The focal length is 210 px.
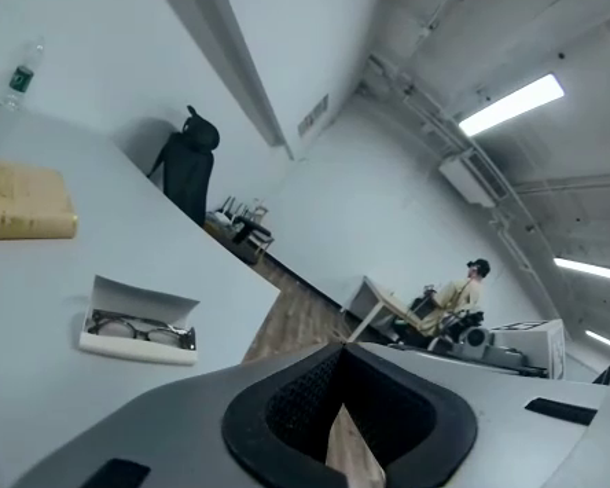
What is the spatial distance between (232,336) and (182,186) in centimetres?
90.3

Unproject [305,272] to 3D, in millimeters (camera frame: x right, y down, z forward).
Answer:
(7, 466, 3335)

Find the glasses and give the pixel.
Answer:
[138, 333]

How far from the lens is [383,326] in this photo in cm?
335.0

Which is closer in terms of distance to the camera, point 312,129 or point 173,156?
point 173,156

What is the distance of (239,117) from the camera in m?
1.486

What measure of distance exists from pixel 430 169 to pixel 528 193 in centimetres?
159.3

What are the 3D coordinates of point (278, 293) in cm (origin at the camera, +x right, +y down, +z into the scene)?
(-9.1, 16.4, 68.4)

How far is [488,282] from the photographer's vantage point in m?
3.140

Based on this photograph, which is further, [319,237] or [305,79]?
[319,237]

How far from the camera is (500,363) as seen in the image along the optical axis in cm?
10.8

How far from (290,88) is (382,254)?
2.657 m

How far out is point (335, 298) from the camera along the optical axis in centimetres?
337.5

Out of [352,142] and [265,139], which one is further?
[352,142]

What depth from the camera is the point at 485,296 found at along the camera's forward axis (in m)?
3.179

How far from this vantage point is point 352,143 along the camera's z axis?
2.976 meters

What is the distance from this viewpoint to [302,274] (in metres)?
3.340

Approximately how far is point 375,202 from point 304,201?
1118mm
